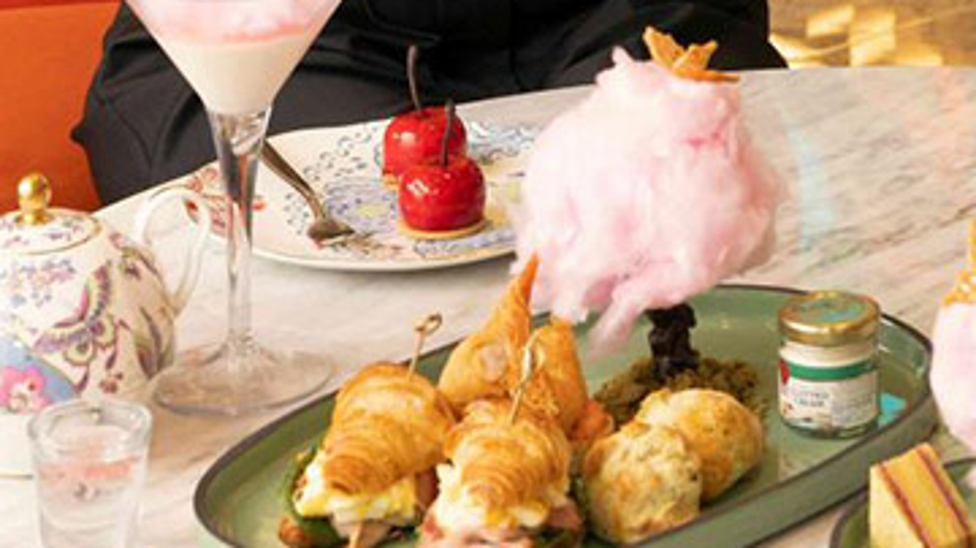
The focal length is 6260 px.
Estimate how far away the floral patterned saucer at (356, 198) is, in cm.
270.2
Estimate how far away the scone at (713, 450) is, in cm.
243.2
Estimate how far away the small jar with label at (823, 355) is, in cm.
248.9
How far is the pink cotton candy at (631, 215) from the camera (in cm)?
240.9
